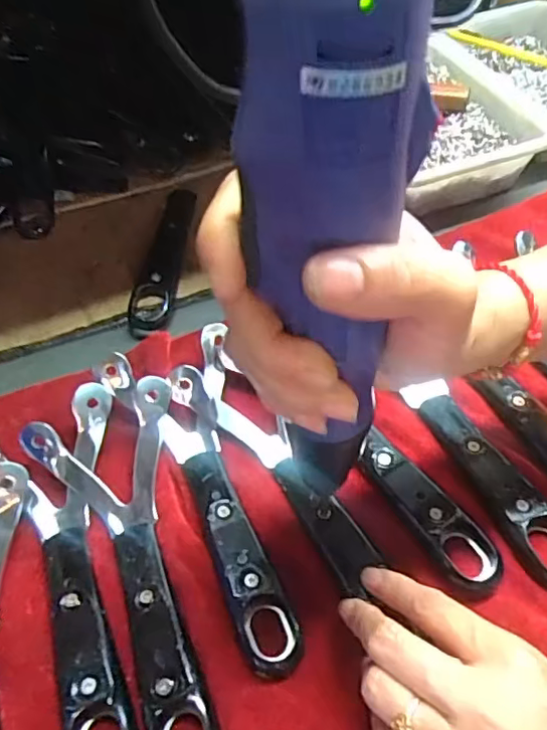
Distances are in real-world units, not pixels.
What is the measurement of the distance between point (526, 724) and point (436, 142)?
1.403ft

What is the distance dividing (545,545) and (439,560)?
60 mm

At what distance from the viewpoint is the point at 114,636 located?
28.9 cm

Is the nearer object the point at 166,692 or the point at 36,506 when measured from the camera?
the point at 166,692

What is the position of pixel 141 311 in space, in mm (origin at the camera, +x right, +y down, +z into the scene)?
(-97, -39, 426)

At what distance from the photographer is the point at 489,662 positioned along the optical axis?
22.2 centimetres

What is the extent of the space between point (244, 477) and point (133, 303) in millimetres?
166

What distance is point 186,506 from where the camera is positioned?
330mm

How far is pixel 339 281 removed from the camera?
0.508 feet

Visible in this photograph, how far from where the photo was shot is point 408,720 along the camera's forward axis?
0.221 meters

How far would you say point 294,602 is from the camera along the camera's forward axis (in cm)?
29.8

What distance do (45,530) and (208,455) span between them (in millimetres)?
98

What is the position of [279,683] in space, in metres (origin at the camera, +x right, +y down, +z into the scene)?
(0.003, 0.150, 0.274)

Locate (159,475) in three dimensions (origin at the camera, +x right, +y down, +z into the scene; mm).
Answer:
(-68, 65, 345)

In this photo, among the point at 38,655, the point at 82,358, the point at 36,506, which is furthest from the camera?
the point at 82,358

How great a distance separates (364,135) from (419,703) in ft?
0.673

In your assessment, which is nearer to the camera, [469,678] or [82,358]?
[469,678]

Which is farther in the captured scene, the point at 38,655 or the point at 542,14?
the point at 542,14

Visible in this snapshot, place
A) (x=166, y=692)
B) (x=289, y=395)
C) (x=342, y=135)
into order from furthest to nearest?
(x=166, y=692) > (x=289, y=395) > (x=342, y=135)

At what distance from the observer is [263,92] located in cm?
13.9

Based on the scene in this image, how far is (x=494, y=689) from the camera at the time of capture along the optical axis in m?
0.213

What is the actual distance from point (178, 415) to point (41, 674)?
150 mm

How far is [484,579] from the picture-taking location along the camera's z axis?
293 millimetres
